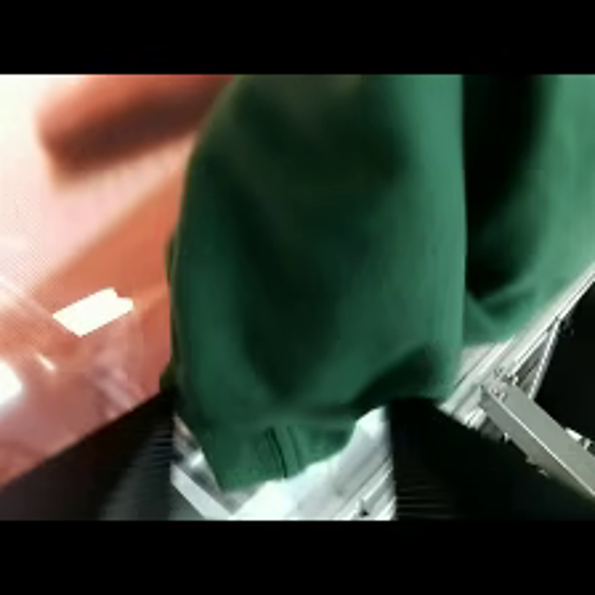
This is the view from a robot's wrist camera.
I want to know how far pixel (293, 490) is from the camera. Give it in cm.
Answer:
30.1 centimetres
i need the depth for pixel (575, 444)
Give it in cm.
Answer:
41.4 centimetres
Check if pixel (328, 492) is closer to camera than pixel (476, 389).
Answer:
yes
